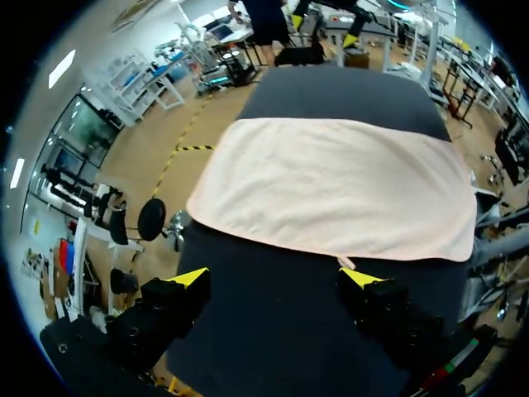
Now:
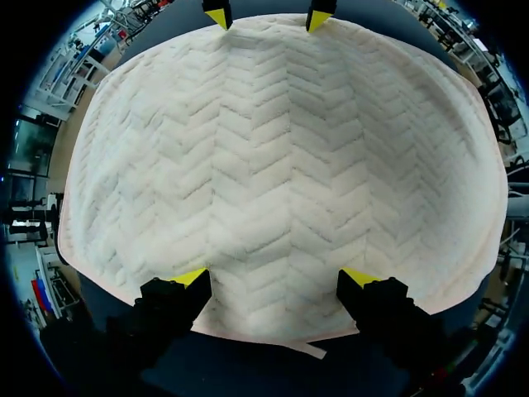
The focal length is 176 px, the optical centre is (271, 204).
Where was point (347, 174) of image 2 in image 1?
[363, 195]
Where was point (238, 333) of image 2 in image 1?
[320, 249]
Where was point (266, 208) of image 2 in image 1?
[337, 202]
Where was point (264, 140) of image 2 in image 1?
[338, 182]
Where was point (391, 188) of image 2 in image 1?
[378, 201]
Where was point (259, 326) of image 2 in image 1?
[330, 244]
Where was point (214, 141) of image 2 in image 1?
[321, 180]
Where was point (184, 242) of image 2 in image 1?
[307, 210]
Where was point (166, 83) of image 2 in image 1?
[297, 150]
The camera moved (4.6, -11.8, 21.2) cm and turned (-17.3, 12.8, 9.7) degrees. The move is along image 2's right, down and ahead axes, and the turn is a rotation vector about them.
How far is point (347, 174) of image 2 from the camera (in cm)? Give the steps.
Match in image 1: (363, 195)
Lens distortion: too large to triangulate
Estimated depth ≈ 10.1 cm
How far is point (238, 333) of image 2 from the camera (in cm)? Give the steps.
Match in image 1: (320, 249)
Lens distortion: too large to triangulate
Estimated depth ≈ 10.1 cm
